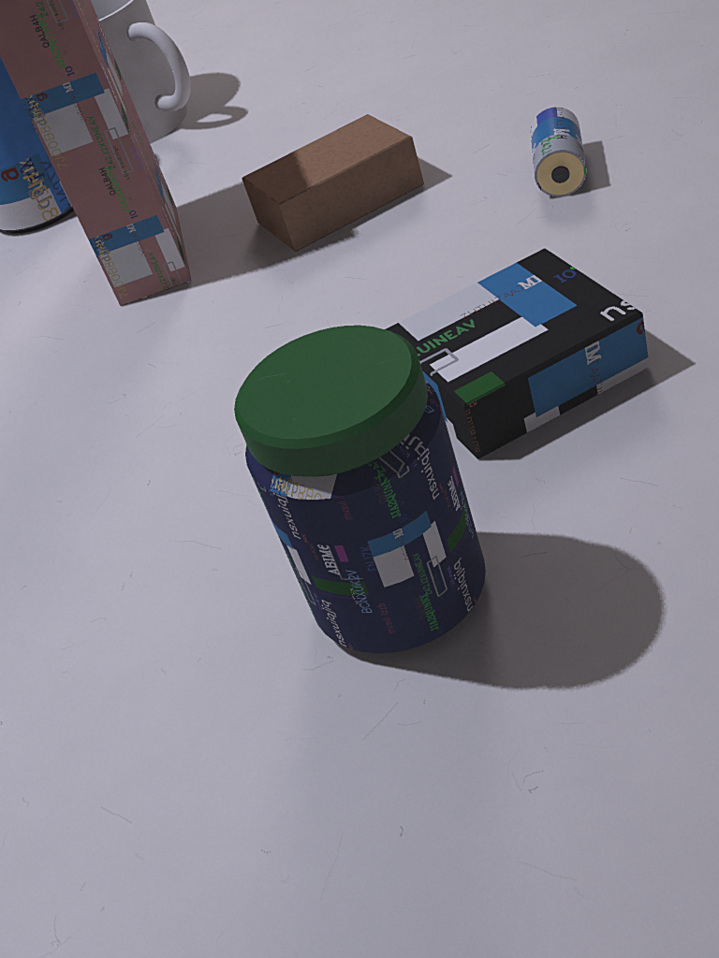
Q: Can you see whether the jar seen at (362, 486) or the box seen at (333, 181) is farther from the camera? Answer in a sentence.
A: That would be the box.
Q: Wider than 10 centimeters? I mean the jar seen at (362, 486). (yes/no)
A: no
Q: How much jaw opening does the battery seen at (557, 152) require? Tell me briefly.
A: roughly 2.5 centimeters
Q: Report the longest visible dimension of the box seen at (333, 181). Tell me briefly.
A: Looks like 9.7 centimeters.
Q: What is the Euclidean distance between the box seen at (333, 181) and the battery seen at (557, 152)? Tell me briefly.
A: Estimated: 11.8 centimeters.
